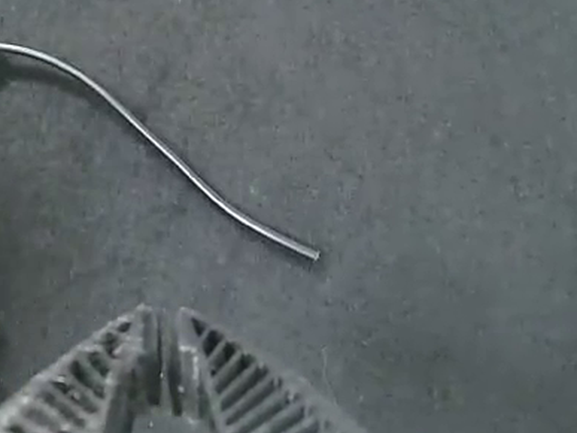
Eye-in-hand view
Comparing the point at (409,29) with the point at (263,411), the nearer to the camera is the point at (263,411).
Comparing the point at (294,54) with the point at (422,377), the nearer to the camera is the point at (422,377).
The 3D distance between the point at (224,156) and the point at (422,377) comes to 0.09 m.
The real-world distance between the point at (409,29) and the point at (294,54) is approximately 0.04 m.
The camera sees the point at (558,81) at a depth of 0.24 m.
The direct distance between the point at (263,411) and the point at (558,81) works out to 0.18 m.
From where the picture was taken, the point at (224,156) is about 0.22 m away.
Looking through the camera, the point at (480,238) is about 0.22 m away.
